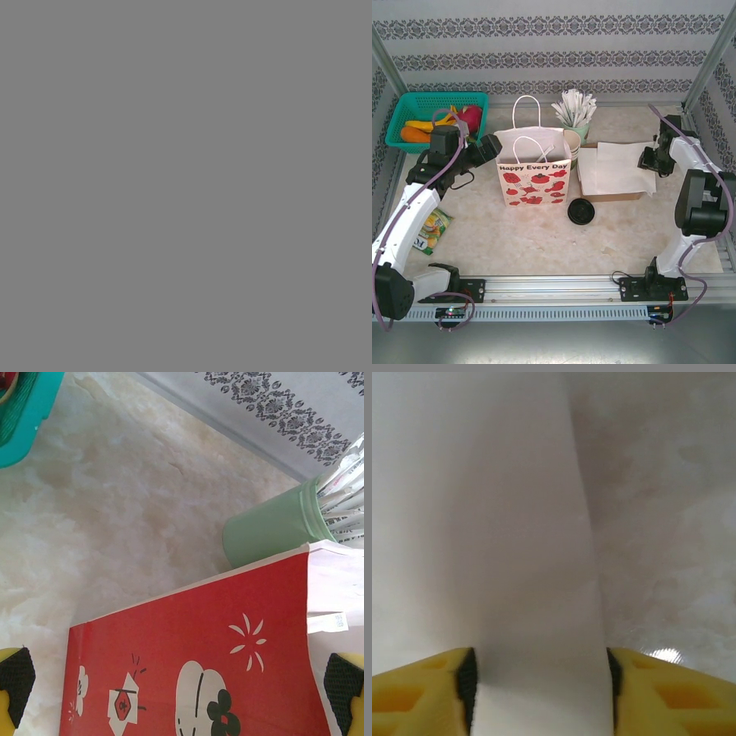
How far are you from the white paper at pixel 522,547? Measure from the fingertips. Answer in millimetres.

around 64 mm

